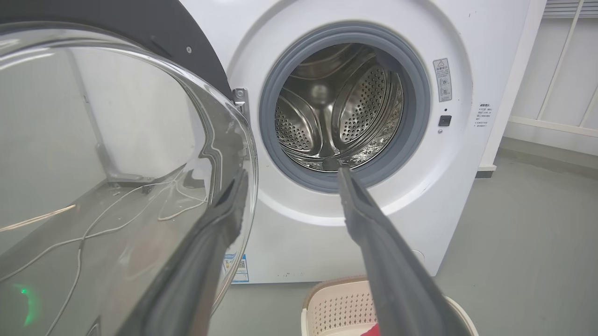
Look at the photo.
Depth-wise, how much farther is the spot at x=449, y=282 than the spot at x=474, y=22?
=> Approximately 288 millimeters.
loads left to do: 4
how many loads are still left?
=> 4 loads
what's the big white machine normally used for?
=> washing clothes
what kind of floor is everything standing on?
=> it's a plain, smooth grey floor.
Would you say the spot at x=513, y=60 or the steel drum at x=337, y=112 is farther from the camera?
=> The steel drum at x=337, y=112.
Can you tell how far the spot at x=56, y=17 is from the camera?
=> Approximately 161 millimeters.
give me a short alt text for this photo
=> a gripper points toward an open front-loading washing machine with a basket below it.
